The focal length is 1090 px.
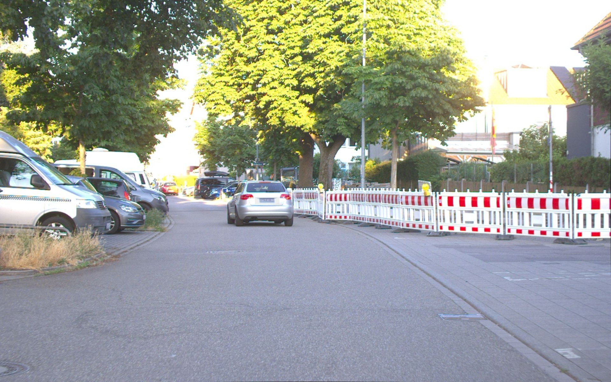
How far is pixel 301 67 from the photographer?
169 ft

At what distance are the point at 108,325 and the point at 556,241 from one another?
16.6m

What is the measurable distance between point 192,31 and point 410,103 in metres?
15.8

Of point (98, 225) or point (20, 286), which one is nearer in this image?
point (20, 286)

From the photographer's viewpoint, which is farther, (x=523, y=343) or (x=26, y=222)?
(x=26, y=222)

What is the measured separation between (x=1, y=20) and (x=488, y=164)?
35.3 metres

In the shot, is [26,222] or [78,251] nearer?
[78,251]

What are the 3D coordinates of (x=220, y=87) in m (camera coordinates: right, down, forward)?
(-4.07, -4.86, 53.30)

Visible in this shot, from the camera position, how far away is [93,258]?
62.8 ft

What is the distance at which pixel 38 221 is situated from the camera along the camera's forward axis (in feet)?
70.7

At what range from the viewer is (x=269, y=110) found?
58117 millimetres

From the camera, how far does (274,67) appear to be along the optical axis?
170ft

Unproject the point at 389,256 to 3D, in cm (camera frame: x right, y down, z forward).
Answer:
(168, 134, 2122)

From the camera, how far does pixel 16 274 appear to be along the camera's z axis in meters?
16.7

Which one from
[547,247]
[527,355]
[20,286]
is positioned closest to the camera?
[527,355]

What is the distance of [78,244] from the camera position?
1870 centimetres

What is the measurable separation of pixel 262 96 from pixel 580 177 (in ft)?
84.9

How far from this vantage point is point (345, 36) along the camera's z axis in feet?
163

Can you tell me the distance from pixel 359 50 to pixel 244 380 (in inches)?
1588

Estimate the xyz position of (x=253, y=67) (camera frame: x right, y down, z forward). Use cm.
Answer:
(-241, -576, 5256)

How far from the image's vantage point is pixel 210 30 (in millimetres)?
20908

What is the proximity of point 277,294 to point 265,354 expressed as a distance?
191 inches

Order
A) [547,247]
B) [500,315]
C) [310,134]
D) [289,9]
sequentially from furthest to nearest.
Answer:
[310,134] > [289,9] > [547,247] > [500,315]
